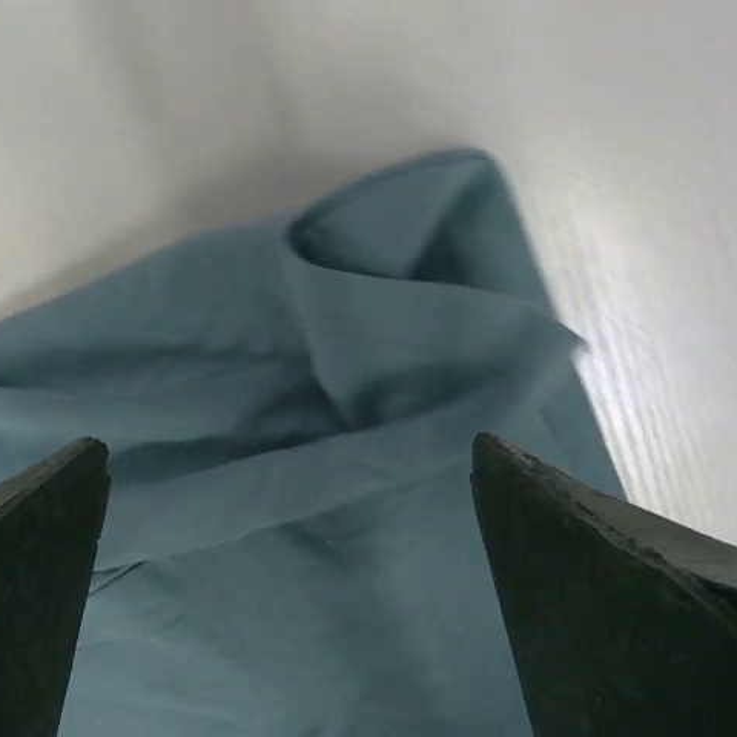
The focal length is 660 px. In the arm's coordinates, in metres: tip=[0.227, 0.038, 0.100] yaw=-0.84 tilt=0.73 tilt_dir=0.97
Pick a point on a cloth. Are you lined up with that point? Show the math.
Cloth: pixel (287, 364)
Spot straight below the gripper: (337, 381)
Gap right in the image ≈ -0.018 m
Gap up in the image ≈ 0.004 m
Image right, in the arm's axes = (cos(yaw), sin(yaw)) = (cos(-0.84), sin(-0.84)) = (0.667, -0.745)
Image up, in the arm's axes = (-sin(yaw), cos(yaw)) = (0.745, 0.667)
Move = gap right · image right + gap up · image up = -0.018 · (0.667, -0.745) + 0.004 · (0.745, 0.667) = (-0.009, 0.016) m
Target = tip + move = (0.227, 0.038) + (-0.009, 0.016) = (0.218, 0.054) m
Length of the move = √((-0.009)² + 0.016²) = 0.018 m
Lined up (within 0.02 m)? 0.018 < 0.02, so yes
